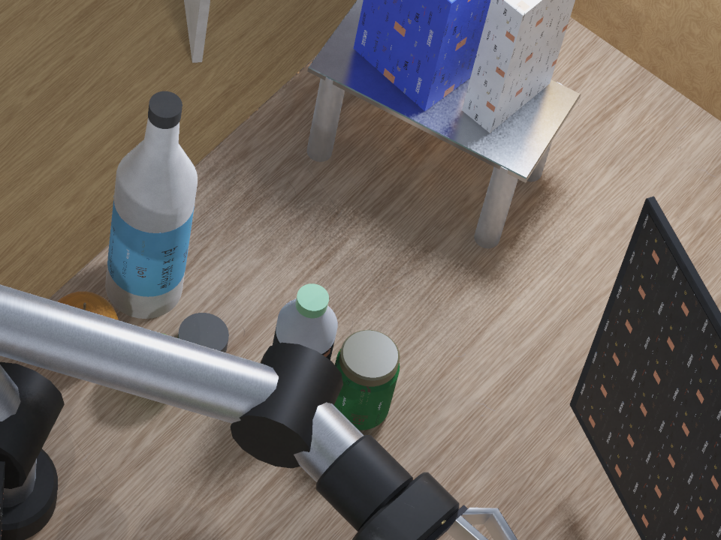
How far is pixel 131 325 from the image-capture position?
98.87 inches

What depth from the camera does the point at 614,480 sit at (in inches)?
104.66

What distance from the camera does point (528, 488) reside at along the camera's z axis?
2749 millimetres

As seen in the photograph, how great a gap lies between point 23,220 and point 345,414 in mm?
1236

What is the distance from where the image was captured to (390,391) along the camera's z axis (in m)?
2.71

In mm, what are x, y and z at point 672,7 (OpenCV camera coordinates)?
(322, -272, 2959)

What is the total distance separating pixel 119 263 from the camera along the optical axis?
2738 mm

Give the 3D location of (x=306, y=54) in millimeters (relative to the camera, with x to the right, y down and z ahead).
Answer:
(-78, -309, 4092)

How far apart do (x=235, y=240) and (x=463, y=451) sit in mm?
320

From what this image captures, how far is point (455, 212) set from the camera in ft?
9.57

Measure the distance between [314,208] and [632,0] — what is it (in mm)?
409

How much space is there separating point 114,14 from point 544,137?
4.604ft

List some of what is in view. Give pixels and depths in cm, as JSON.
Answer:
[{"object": "bottle", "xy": [152, 217], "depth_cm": 265.3}]

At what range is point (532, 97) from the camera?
2.83 meters

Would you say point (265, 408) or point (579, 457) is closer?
point (265, 408)

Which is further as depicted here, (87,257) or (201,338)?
(87,257)

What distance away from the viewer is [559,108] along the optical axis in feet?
9.29
